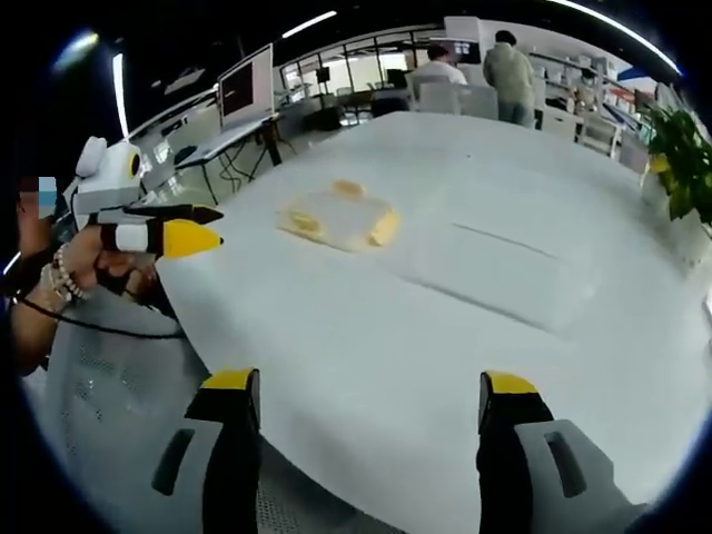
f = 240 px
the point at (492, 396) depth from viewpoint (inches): 3.0
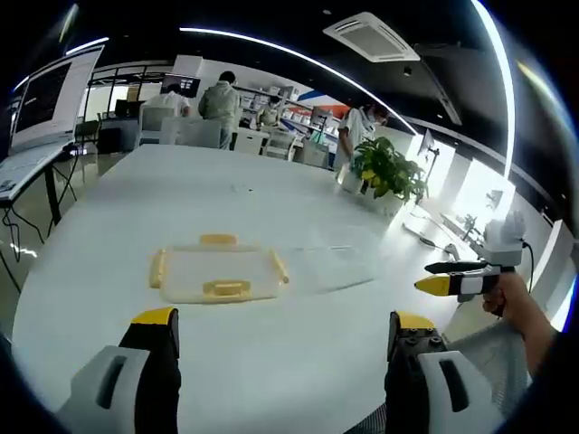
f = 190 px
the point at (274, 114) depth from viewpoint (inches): 164.2
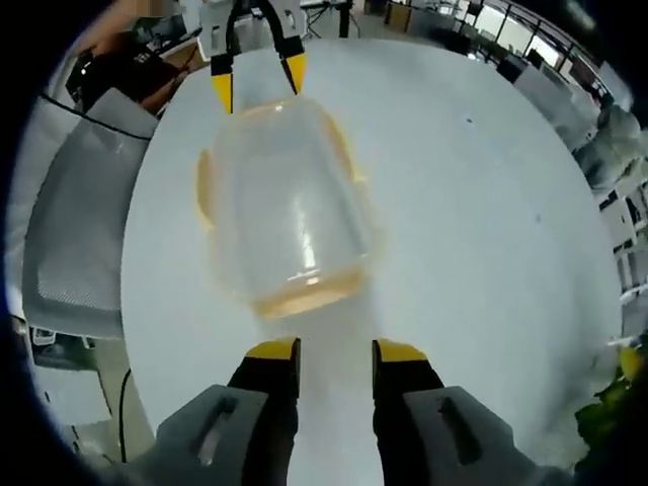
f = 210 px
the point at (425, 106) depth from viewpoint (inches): 11.2
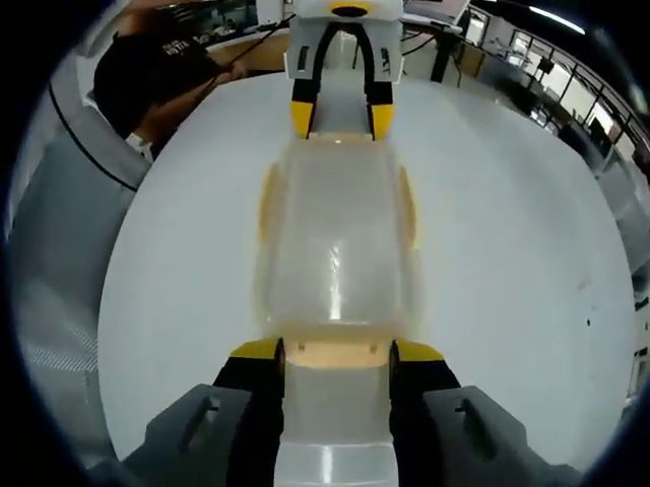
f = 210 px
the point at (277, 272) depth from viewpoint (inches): 5.6
